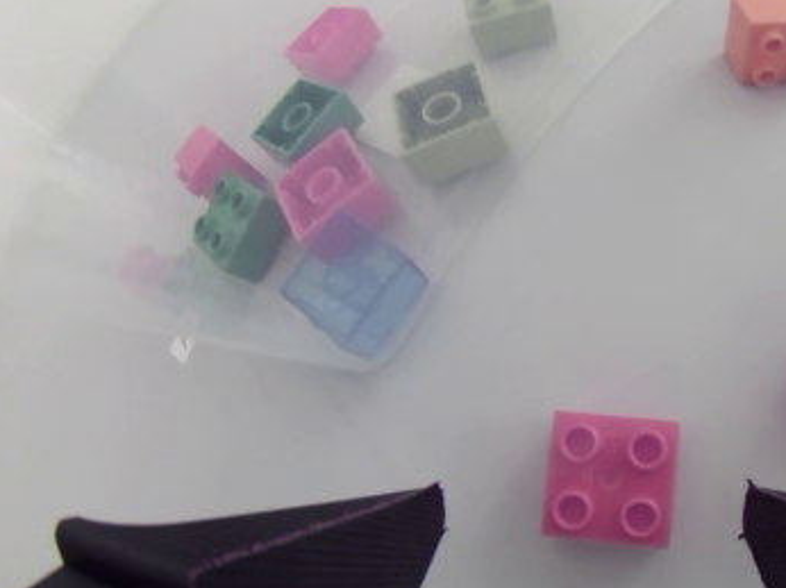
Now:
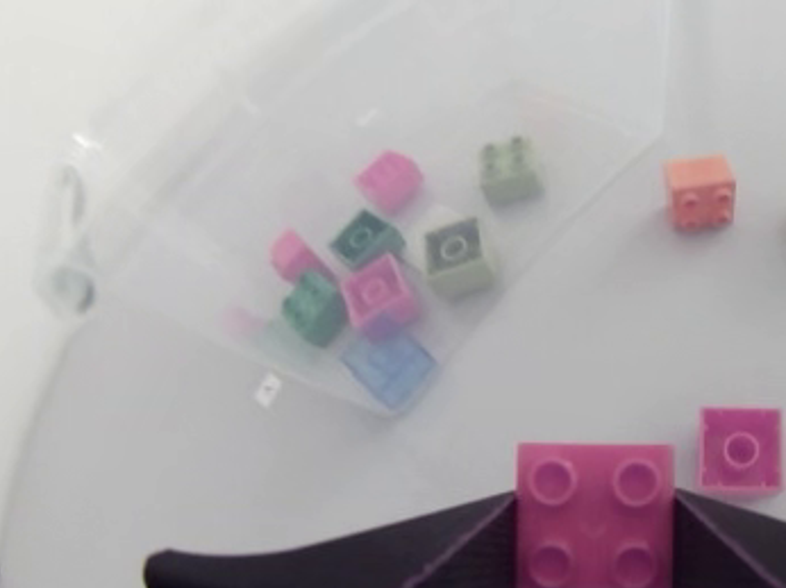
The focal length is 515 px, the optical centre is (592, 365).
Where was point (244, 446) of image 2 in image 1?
[174, 429]
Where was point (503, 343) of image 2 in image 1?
[518, 245]
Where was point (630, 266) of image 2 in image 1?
[691, 131]
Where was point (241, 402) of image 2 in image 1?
[165, 370]
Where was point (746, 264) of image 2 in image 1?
out of view
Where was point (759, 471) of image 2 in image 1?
out of view
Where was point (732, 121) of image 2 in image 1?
out of view
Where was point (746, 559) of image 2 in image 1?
on the gripper
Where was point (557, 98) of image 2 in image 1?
out of view
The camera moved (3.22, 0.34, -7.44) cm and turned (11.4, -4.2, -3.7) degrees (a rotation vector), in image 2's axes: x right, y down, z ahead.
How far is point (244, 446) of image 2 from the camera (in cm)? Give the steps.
Match in image 1: (174, 429)
Lens distortion: too large to triangulate
Estimated depth ≈ 24.3 cm
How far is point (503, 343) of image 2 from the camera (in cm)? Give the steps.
Match in image 1: (518, 245)
Lens distortion: small
Corrected for the turn = (518, 245) rotated by (-11.4, 4.2, 3.7) degrees = (562, 347)
Disparity in x = 562 − 503 = 59 px
Pixels from centre = 562 − 592 = -30 px
Depth = (focal length × move right − pixels from centre × move ahead) / disparity = (515 × 3.22 − (-30) × (-7.44)) / 59 = (1658.3 − 223.2) / 59 = 1435.1 / 59 = 24.3 cm
